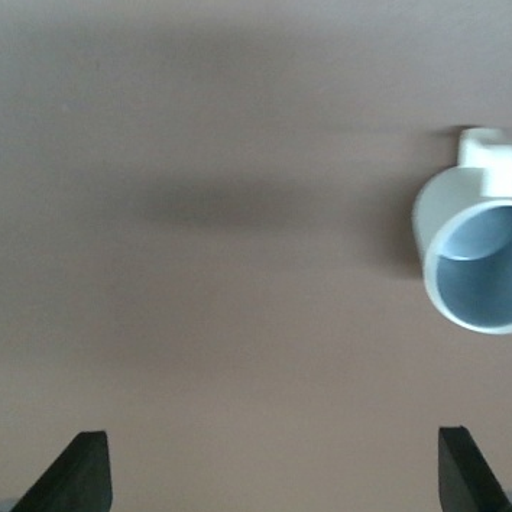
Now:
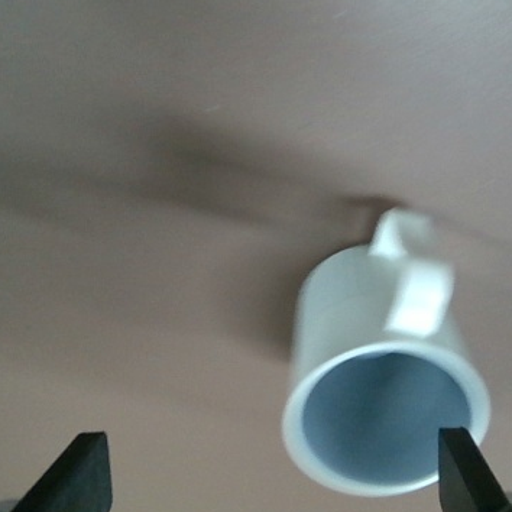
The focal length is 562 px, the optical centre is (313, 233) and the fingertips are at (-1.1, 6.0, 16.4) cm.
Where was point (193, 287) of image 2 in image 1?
[331, 229]
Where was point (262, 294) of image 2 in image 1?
[385, 223]
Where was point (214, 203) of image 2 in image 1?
[336, 159]
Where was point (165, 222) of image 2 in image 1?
[302, 182]
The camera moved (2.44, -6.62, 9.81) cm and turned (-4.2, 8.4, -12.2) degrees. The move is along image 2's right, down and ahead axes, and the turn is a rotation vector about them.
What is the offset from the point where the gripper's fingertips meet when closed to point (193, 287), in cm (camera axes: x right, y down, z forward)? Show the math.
Match in image 1: (331, 229)
Lens distortion: small
Without the rotation = (331, 229) rotated by (4.2, -8.4, 12.2) degrees = (254, 183)
Disparity in y = 183 - 287 = -104 px
Pixels from centre = 183 - 233 = -50 px
Depth = (focal length * move down - pixels from centre * move ahead) / disparity = (562 * (-6.62) - (-50) * 9.81) / (-104) = (-3720.44 - (-490.5)) / (-104) = -3229.94 / (-104) = 31.1 cm
Right of the camera = (x - centre x) * depth / focal length = (193 - 313) * 31.1 / 562 = -6.6 cm
Down from the camera = (y - centre y) * depth / focal length = (287 - 233) * 31.1 / 562 = 3.0 cm
From the fingertips = (right, down, depth) - fingertips = (-6.6, 3.0, 31.1) - (-1.1, 6.0, 16.4) = (-5.5, -3.0, 14.7) cm
Between the fingers? no
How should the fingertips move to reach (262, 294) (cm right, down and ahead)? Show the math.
Match in image 1: (385, 223)
Lens distortion: small
Without the rotation = (385, 223) rotated by (4.2, -8.4, 12.2) degrees = (308, 189)
Disparity in y = 189 - 294 = -105 px
Pixels from centre = 189 - 233 = -44 px
Depth = (focal length * move down - pixels from centre * move ahead) / disparity = (562 * (-6.62) - (-44) * 9.81) / (-105) = (-3720.44 - (-431.64)) / (-105) = -3288.8 / (-105) = 31.3 cm
Right of the camera = (x - centre x) * depth / focal length = (262 - 313) * 31.3 / 562 = -2.8 cm
Down from the camera = (y - centre y) * depth / focal length = (294 - 233) * 31.3 / 562 = 3.4 cm
From the fingertips = (right, down, depth) - fingertips = (-2.8, 3.4, 31.3) - (-1.1, 6.0, 16.4) = (-1.7, -2.6, 14.9) cm
Between the fingers? no
